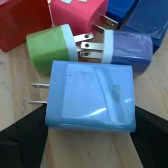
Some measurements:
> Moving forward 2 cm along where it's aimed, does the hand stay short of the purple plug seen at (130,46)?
no
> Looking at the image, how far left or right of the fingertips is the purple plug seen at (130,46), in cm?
Just about 2.9 cm to the right.
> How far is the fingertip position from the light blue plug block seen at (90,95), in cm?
Something like 2.1 cm.
